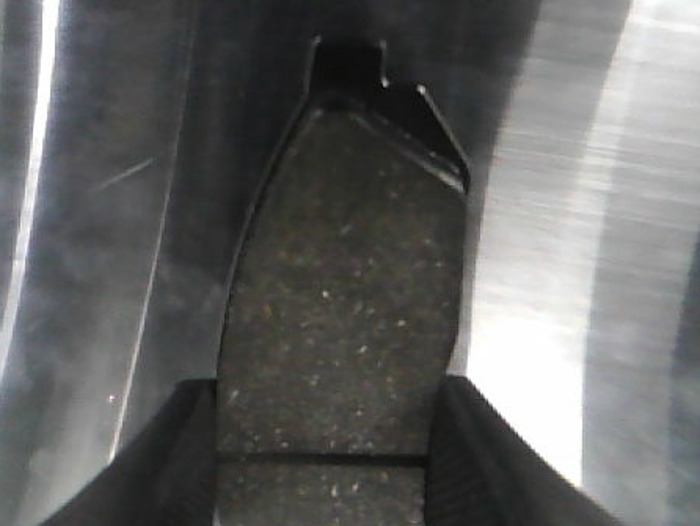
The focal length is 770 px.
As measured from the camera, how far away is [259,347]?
108 mm

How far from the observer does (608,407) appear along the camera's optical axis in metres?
0.157

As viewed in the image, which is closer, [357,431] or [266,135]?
[357,431]

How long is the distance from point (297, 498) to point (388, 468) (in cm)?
1.4

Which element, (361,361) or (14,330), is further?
(14,330)

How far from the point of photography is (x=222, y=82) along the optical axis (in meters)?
0.129

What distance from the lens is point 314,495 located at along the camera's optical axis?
4.52 inches

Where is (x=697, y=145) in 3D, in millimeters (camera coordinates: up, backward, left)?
(20, -137, -60)

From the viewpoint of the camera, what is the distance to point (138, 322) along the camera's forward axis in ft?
0.484

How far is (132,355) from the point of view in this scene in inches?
5.93

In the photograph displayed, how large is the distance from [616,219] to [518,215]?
0.017m

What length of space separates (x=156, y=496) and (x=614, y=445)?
109 millimetres

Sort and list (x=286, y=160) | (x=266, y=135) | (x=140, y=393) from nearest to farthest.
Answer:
(x=286, y=160), (x=266, y=135), (x=140, y=393)

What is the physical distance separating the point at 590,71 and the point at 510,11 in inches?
0.68

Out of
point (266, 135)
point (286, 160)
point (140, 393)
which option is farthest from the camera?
point (140, 393)

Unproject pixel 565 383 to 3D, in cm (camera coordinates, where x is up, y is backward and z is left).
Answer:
(-2.4, -15.5, -4.2)

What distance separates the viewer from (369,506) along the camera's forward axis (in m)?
0.115

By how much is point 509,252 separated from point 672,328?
0.035 metres

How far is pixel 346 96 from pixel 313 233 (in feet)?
0.061

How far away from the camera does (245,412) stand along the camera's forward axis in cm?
11.1

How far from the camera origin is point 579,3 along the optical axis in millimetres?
127

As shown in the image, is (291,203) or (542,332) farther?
(542,332)

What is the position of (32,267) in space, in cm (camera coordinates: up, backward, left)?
(-0.1, -14.2, 5.9)
